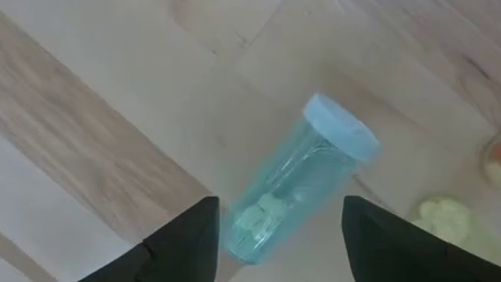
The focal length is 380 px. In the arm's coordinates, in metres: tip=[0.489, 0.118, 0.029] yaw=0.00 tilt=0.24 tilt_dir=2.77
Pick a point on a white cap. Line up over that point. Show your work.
White cap: at (328, 116)
Going straight down, the gripper lands at: (295, 176)
Offset right in the image ≈ 0.010 m
Offset up in the image ≈ 0.022 m
Image right, in the arm's axes = (cos(yaw), sin(yaw)) = (cos(0.00), sin(0.00)) = (1.000, 0.000)
Image up, in the arm's axes = (-sin(yaw), cos(yaw)) = (0.000, 1.000)
Move = offset right · image right + offset up · image up = 0.010 · (1.000, 0.000) + 0.022 · (0.000, 1.000) = (0.010, 0.022) m
Target = tip + move = (0.489, 0.118) + (0.010, 0.022) = (0.499, 0.140) m
Distance to move = √(0.010² + 0.022²) = 0.024 m
Lined up to begin with (within 0.02 m)? 0.024 ≥ 0.02, so no
